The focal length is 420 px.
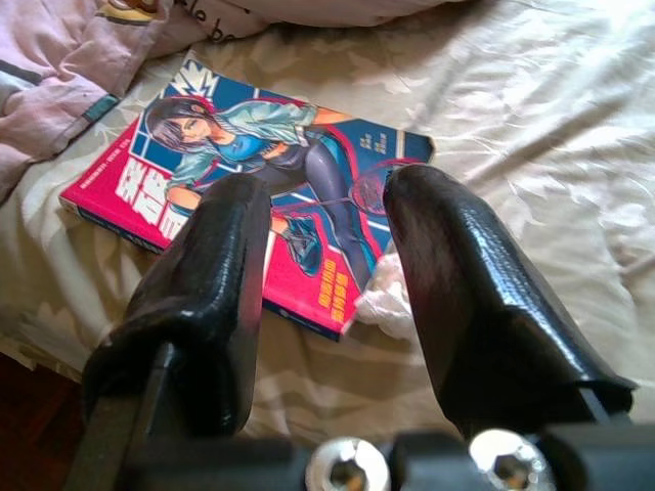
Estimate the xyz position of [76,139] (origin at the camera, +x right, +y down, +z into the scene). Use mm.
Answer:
(-183, -74, 304)

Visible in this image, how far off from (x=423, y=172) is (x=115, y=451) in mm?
76

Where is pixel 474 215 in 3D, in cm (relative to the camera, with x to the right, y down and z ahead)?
(2.5, -0.4, 6.9)

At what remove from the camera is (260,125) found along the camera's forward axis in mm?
295

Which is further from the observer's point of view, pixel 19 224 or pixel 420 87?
pixel 420 87

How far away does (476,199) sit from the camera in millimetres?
75

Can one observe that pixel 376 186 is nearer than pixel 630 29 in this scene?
Yes

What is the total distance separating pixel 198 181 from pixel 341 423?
0.562 feet

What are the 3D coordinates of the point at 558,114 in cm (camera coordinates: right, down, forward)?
(17.3, -9.3, 30.6)

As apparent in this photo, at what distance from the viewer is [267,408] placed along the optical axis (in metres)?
0.23

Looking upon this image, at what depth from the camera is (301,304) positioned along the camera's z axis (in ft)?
0.73

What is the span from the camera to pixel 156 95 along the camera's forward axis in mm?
329

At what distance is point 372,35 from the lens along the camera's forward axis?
36.0 cm

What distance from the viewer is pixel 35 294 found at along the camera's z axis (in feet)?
0.89

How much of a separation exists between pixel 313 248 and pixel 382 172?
7.0 cm

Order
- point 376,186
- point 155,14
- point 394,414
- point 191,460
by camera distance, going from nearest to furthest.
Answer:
point 191,460
point 394,414
point 376,186
point 155,14

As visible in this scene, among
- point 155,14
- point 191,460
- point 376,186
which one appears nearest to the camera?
point 191,460

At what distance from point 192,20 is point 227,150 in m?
0.14

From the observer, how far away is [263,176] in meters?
0.27

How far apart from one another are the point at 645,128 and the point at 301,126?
0.25m

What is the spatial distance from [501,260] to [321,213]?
191mm

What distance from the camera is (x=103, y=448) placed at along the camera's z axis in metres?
0.06

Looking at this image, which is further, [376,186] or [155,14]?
[155,14]
